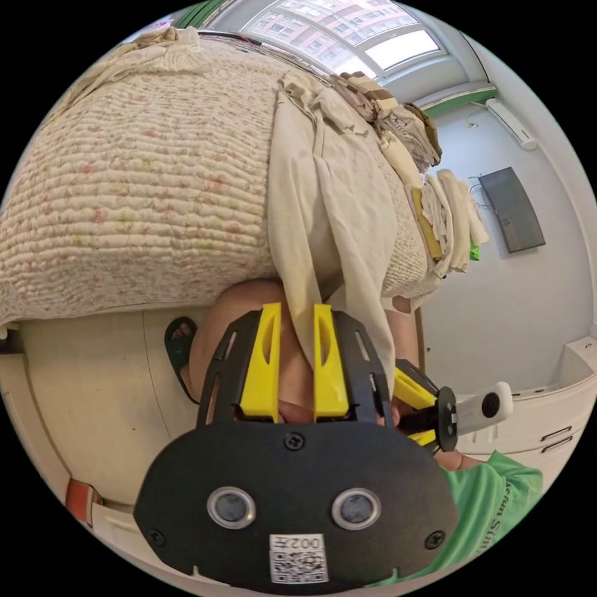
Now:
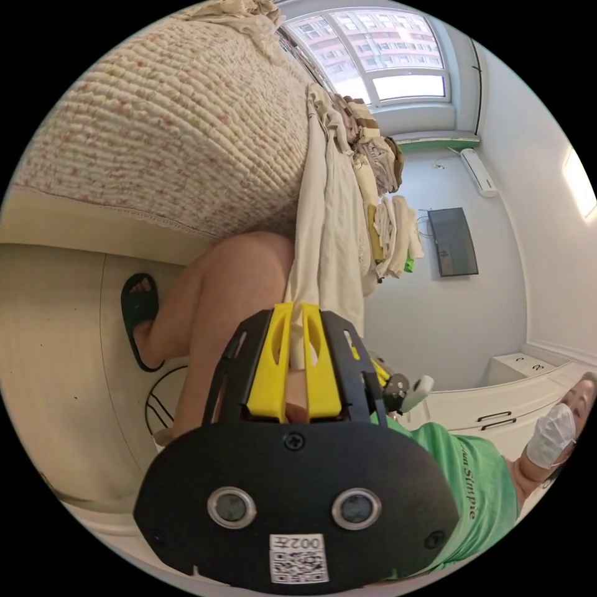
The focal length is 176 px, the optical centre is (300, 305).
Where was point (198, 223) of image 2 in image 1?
[179, 299]
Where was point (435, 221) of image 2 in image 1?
[487, 186]
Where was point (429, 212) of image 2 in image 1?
[480, 178]
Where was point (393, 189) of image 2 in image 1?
[436, 162]
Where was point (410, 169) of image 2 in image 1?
[444, 134]
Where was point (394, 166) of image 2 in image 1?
[427, 135]
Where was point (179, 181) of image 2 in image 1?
[124, 281]
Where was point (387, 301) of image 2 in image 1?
[456, 290]
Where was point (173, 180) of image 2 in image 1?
[118, 283]
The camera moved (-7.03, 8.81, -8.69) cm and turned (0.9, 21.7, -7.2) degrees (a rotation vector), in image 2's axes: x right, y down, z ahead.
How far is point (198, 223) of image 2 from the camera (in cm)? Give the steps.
In image 1: (179, 299)
Lens distortion: too large to triangulate
Depth ≈ 21.1 cm
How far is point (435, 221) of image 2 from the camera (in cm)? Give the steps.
In image 1: (487, 186)
Lens distortion: too large to triangulate
Depth ≈ 181.4 cm
